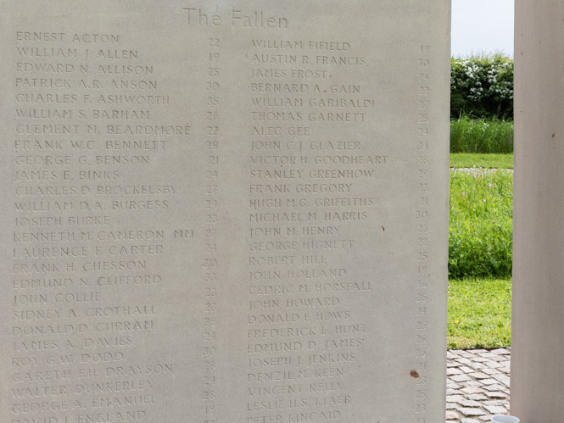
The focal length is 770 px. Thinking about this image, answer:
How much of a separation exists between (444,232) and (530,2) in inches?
54.1

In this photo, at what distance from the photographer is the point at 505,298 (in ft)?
25.4

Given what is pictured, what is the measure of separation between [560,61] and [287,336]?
1918 millimetres

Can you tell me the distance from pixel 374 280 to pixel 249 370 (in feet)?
2.32

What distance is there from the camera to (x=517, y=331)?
4.32 meters

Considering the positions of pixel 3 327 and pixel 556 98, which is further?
pixel 556 98

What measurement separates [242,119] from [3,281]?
1.21m

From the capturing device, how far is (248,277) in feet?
11.3

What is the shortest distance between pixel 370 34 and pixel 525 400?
2187mm

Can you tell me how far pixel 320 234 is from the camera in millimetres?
3523

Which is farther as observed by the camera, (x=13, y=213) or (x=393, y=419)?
(x=393, y=419)

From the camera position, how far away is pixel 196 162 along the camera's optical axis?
332cm

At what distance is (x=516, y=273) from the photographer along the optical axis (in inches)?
170

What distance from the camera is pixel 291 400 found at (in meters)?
3.56

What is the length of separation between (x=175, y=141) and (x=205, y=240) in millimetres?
448

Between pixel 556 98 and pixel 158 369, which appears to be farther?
pixel 556 98

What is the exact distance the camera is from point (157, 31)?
10.5 feet

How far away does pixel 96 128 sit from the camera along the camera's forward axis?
317cm

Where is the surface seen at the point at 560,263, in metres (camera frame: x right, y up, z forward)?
(1.39, -0.26, 3.97)

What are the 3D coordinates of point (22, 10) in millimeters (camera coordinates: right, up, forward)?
(-1043, 808, 3044)

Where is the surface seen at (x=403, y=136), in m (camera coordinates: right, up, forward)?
(0.56, 0.34, 3.60)
